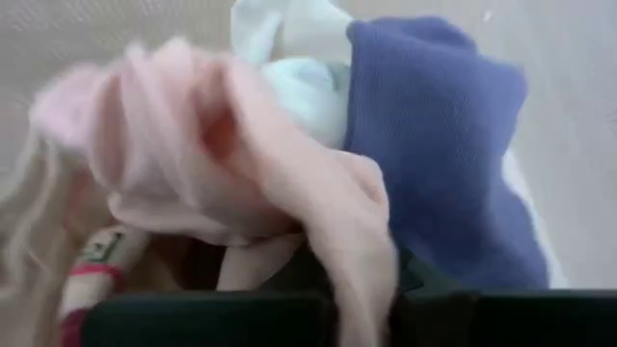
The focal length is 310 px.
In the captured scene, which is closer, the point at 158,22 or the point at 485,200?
the point at 485,200

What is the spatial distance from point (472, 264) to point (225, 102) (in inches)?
4.20

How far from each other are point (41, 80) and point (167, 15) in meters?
0.080

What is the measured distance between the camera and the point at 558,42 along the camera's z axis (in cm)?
21.2

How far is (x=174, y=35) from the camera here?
0.174m

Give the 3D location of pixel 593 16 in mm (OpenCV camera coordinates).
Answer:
(175, -99, 192)

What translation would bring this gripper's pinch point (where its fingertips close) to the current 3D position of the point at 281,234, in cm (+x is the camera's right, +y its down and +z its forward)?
(-1.9, -0.3, -2.1)

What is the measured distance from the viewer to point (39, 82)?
0.557ft

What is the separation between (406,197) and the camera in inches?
4.60

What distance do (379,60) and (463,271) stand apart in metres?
0.086

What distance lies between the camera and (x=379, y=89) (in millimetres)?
108

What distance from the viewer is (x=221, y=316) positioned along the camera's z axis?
35 mm

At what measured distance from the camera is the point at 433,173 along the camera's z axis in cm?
11.2

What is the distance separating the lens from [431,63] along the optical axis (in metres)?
0.103

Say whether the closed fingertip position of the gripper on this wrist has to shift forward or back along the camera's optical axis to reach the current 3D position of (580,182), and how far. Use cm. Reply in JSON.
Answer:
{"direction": "forward", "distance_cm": 10.8}

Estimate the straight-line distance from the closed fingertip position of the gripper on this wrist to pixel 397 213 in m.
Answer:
0.026

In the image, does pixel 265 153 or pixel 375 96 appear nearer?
pixel 265 153

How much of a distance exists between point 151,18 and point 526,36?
25.4 cm

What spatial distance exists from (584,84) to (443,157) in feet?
0.567

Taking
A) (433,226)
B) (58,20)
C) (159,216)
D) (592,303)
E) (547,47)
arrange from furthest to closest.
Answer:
(547,47)
(58,20)
(433,226)
(159,216)
(592,303)

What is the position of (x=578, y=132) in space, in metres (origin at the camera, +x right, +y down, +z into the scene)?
(0.185, -0.030, 0.213)

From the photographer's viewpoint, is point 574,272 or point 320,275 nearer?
point 320,275

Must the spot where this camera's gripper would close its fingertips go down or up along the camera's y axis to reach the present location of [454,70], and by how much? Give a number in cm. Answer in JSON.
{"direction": "up", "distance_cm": 5.4}

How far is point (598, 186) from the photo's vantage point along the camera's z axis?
209mm

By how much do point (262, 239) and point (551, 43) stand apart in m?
0.247

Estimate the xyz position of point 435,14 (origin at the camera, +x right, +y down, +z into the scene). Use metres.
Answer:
(0.095, -0.124, 0.238)

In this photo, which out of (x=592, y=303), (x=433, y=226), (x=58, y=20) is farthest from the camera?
(x=58, y=20)
